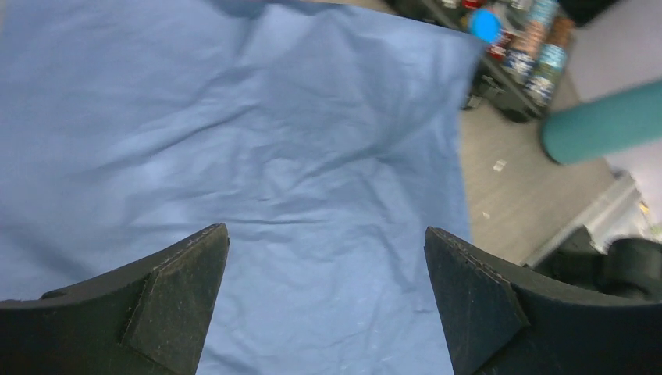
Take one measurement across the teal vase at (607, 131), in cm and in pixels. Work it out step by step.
Physical size ≈ 8.7 cm
Opposite edges: (597, 99), (614, 152)
Size in pixels = √((614 - 597)² + (152 - 99)²) = 56 px
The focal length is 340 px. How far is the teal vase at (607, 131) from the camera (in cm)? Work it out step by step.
Distance = focal length × physical size / size in pixels = 340 × 8.7 / 56 = 52.8 cm
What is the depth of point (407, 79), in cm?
43.9
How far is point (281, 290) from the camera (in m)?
0.371
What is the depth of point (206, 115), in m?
0.367
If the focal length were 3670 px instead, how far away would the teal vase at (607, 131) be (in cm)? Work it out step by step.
Distance = focal length × physical size / size in pixels = 3670 × 8.7 / 56 = 570.2 cm
